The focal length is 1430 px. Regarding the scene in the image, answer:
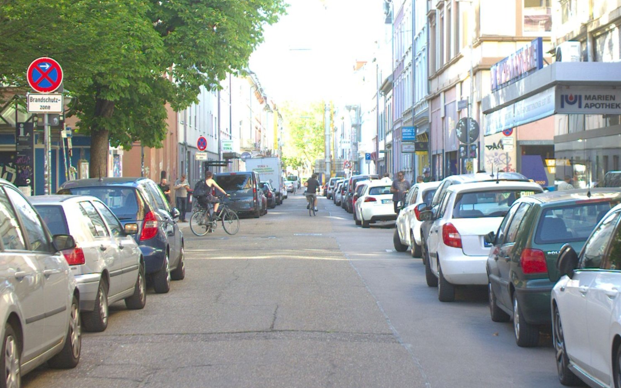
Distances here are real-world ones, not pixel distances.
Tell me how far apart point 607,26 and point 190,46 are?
69.6 ft

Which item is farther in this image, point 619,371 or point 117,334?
point 117,334

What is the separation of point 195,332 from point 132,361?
2.15 metres

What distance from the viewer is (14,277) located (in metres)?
9.11

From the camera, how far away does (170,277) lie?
19298mm

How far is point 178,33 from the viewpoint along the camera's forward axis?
132ft

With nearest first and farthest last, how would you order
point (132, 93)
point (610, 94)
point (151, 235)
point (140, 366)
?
point (140, 366), point (151, 235), point (610, 94), point (132, 93)

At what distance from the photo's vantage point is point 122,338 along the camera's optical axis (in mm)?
13927

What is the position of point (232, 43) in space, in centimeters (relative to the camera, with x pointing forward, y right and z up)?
(4060, -222, 426)

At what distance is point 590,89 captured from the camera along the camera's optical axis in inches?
946

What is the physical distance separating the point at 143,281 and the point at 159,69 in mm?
23051

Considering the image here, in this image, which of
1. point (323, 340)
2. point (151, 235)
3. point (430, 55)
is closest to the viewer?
point (323, 340)

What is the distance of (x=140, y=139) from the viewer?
47172 millimetres

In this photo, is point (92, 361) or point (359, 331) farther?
point (359, 331)

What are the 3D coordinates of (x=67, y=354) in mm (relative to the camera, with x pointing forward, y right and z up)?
(11228, -1905, -1249)

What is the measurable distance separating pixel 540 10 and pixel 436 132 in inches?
888

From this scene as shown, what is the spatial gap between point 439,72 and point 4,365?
6049 cm

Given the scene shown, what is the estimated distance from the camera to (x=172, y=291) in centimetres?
1933

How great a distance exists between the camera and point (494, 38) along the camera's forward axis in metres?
45.5

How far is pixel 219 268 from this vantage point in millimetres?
23748

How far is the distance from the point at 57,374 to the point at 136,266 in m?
4.44

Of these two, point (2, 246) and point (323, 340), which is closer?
point (2, 246)

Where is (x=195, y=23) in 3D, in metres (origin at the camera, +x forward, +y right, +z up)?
(40.23, -3.23, 4.75)
